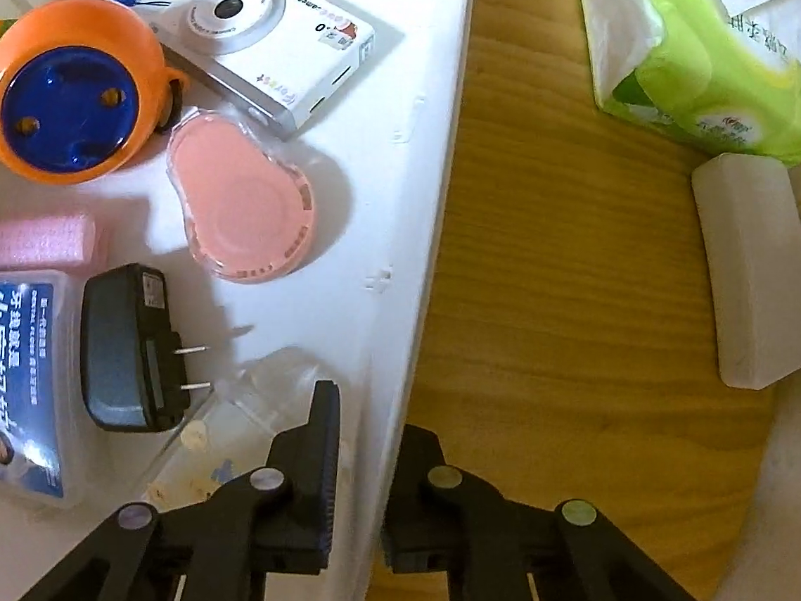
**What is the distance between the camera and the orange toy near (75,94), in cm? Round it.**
Roughly 12 cm from the viewpoint.

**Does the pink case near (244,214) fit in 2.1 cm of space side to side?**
no

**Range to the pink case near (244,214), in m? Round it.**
Estimated at 0.15 m.

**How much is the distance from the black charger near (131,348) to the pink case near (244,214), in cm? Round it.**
roughly 6 cm

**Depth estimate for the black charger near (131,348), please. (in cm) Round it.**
That's 13 cm.

